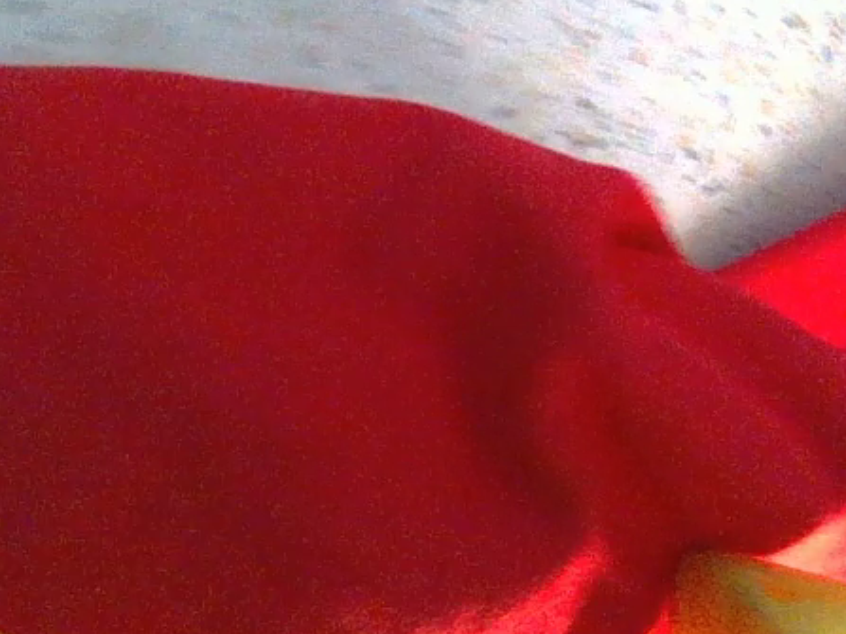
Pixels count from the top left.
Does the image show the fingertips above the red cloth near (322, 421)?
No.
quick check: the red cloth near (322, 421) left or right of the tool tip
Left.
